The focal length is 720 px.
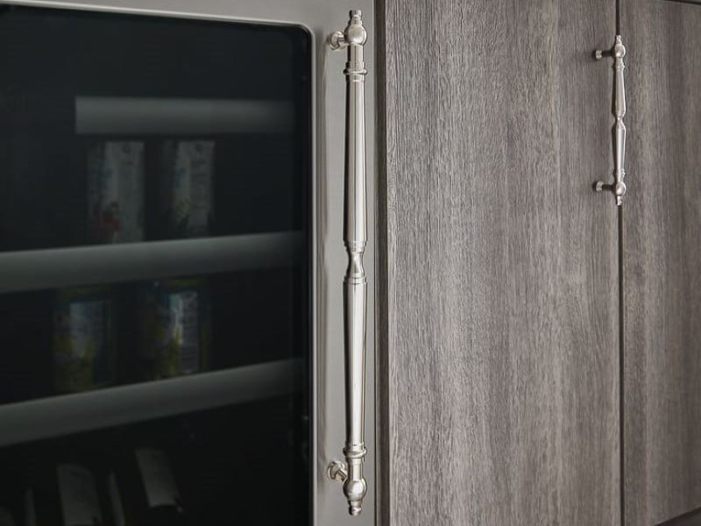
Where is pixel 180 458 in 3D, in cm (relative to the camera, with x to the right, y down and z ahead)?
(-17, 19, 71)

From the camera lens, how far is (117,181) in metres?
0.66

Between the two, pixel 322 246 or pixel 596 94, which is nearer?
pixel 322 246

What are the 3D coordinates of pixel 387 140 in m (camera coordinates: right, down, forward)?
(0.04, -0.14, 0.80)

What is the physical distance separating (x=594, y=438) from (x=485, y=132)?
0.47 meters

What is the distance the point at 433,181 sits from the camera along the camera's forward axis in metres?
0.84

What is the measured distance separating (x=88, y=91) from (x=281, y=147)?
7.8 inches

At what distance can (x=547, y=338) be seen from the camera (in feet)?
3.18

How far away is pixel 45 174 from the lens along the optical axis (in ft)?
2.08

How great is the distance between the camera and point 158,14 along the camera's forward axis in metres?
0.68

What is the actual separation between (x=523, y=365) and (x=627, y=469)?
0.95 feet

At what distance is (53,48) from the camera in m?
0.63

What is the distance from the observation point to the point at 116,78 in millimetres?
661

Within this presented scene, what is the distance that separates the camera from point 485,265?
0.90 m

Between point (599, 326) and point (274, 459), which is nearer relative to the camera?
point (274, 459)

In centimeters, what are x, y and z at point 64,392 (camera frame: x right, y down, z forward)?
(-26, 12, 65)

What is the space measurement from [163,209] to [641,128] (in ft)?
2.49

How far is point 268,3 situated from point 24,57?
0.24m

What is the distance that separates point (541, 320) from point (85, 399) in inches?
23.1

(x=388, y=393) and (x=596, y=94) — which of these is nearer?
(x=388, y=393)

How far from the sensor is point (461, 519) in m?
0.88
